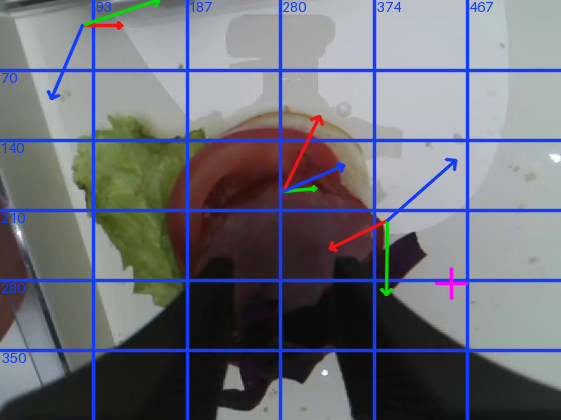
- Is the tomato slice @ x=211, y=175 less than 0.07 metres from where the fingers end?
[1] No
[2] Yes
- 2
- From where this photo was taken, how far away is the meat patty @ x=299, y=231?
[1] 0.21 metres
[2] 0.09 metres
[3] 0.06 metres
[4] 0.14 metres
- 4
